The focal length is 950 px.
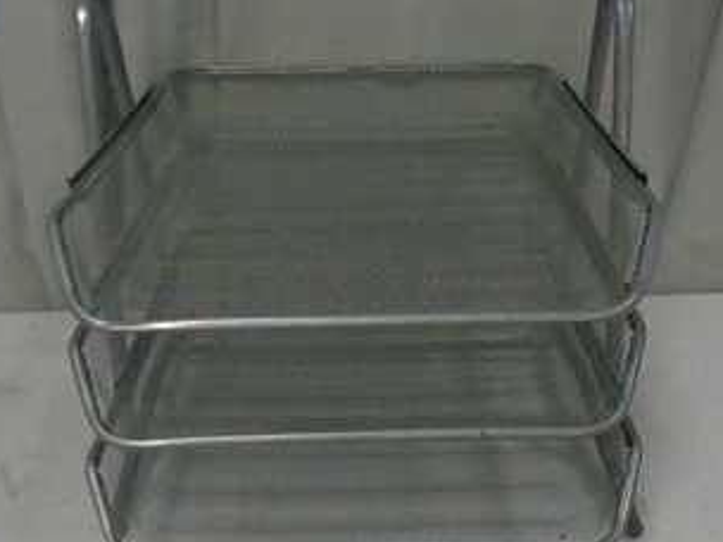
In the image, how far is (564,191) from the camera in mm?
616

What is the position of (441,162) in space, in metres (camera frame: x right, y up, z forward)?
(0.058, 0.078, 0.712)

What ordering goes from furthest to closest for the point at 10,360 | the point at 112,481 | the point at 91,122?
1. the point at 10,360
2. the point at 91,122
3. the point at 112,481

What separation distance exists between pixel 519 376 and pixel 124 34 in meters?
0.34

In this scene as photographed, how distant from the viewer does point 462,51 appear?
2.200ft

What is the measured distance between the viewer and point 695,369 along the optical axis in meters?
0.67

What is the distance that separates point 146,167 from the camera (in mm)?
574

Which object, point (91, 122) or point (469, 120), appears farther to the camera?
point (469, 120)

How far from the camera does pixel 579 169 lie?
0.58m

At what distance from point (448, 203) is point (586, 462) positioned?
0.689ft

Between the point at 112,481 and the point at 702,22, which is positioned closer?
the point at 112,481

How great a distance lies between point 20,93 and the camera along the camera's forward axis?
0.64 metres

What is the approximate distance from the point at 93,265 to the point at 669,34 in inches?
16.80

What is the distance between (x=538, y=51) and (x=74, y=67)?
311 mm

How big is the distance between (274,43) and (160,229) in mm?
168

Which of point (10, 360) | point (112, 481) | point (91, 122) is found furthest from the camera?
point (10, 360)

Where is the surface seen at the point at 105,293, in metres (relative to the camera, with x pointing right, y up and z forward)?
(-0.113, -0.010, 0.418)

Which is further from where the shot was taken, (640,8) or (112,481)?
(640,8)

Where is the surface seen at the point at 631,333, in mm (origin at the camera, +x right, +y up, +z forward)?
(121, -29, 427)

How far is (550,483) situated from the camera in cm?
54.5

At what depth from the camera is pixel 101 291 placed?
0.41 m

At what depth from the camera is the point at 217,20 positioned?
0.65m

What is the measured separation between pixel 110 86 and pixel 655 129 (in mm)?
380
